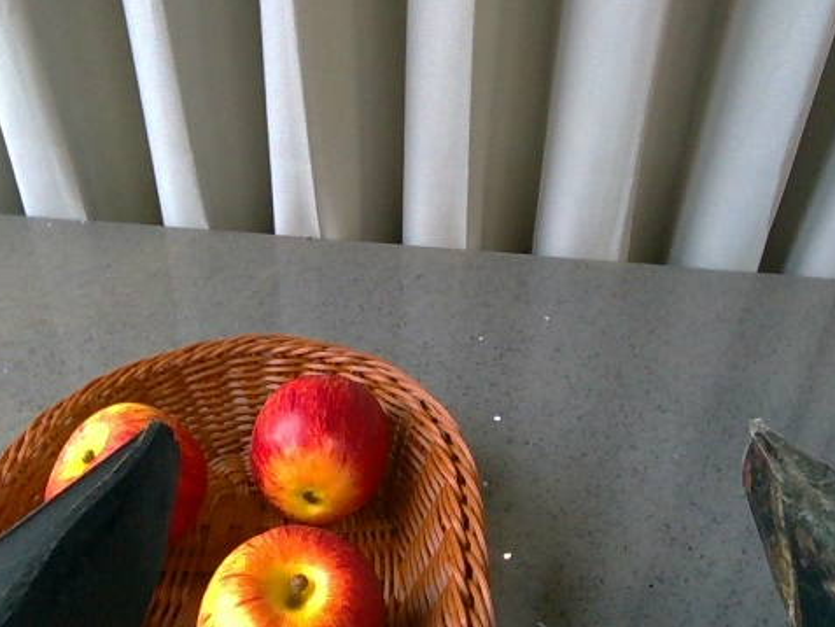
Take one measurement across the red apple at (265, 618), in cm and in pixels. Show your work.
Real span ≈ 6.9 cm
Endpoints: (198, 618), (384, 618)
Apparent span = 384 - 198 = 186 px
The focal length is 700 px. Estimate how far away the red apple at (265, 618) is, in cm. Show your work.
Distance = focal length × real span / apparent span = 700 × 6.9 / 186 = 26.0 cm
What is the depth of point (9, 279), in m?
0.630
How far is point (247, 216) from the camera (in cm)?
72.4
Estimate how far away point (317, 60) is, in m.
0.578
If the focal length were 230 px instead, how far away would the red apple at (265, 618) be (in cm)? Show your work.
Distance = focal length × real span / apparent span = 230 × 6.9 / 186 = 8.5 cm
